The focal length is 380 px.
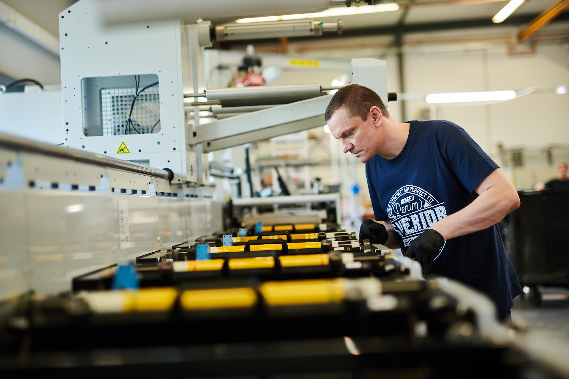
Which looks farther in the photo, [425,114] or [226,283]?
[425,114]

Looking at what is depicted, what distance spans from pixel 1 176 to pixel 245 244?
2.16ft

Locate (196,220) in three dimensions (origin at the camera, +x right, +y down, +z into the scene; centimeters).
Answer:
(-44, 16, 192)

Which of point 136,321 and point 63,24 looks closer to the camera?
point 136,321

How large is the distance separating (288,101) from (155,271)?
4.36 feet

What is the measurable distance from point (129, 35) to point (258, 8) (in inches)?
26.7

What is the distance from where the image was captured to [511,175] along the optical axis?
7168 mm

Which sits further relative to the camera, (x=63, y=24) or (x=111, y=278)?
(x=63, y=24)

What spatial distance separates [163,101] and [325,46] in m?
7.25

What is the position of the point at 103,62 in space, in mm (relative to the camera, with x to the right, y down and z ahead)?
(-754, -529, 1599)

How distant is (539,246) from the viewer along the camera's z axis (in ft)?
12.4

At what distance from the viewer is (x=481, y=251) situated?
1.34 meters

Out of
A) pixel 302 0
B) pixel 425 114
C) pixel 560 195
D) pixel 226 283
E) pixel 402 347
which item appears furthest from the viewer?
pixel 425 114

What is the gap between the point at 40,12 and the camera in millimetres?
3844

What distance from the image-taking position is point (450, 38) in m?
8.14

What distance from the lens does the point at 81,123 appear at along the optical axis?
160 cm

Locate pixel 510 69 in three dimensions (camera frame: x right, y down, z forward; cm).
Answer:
(486, -258, 825)

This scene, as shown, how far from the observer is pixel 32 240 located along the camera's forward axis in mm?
693

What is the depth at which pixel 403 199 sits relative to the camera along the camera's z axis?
144cm

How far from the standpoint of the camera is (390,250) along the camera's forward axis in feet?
3.52

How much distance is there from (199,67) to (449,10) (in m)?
7.20

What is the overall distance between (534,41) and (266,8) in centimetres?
901

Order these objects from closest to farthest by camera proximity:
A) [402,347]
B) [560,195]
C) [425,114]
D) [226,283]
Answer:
1. [402,347]
2. [226,283]
3. [560,195]
4. [425,114]
